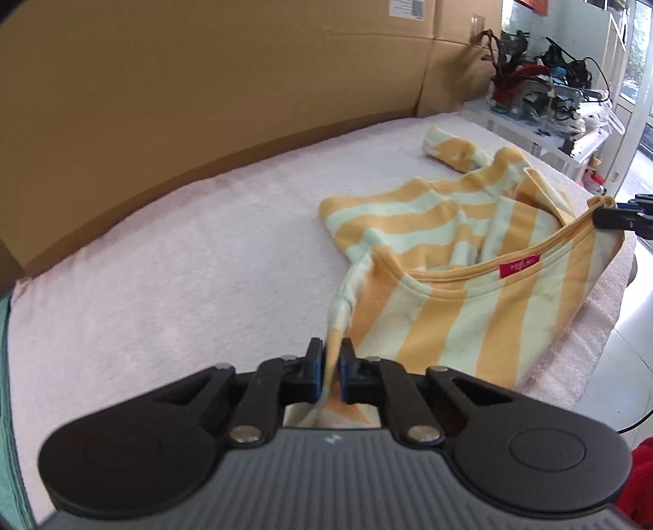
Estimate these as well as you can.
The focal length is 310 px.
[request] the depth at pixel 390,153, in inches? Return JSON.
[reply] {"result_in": 14.9}
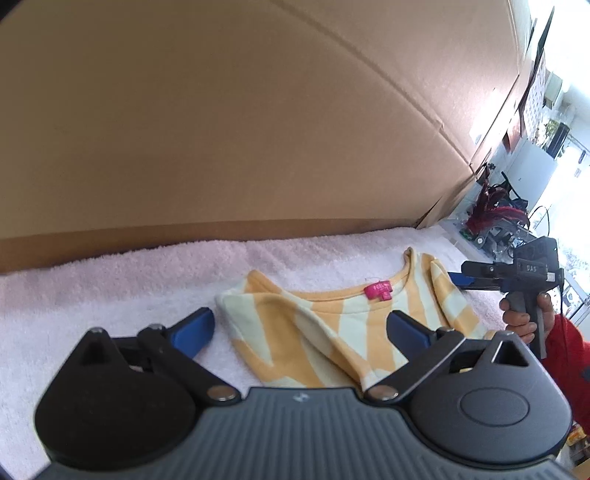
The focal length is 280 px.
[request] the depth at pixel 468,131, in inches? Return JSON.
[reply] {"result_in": 12.2}
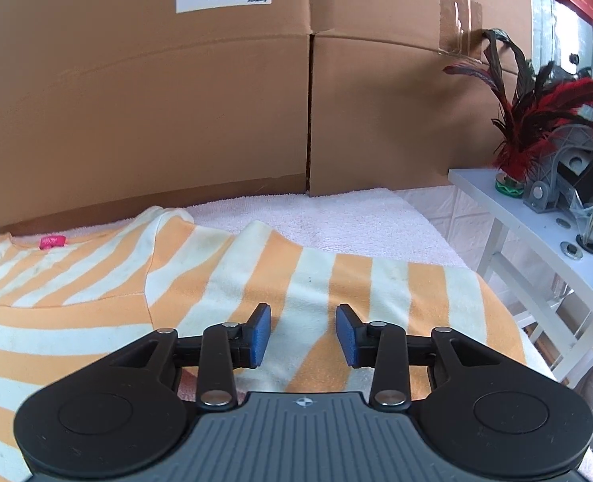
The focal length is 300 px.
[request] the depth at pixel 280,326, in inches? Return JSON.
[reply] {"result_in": 5.9}
